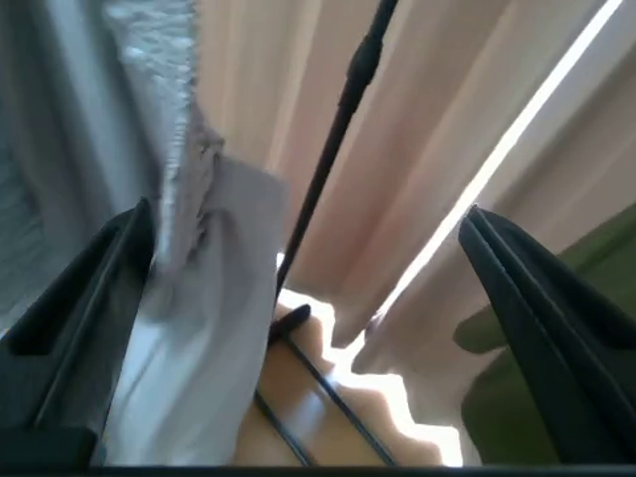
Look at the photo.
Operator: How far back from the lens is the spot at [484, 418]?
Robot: 0.536m.
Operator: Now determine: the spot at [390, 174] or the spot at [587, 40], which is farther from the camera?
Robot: That's the spot at [390, 174].
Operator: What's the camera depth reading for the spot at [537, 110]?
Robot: About 0.560m from the camera.
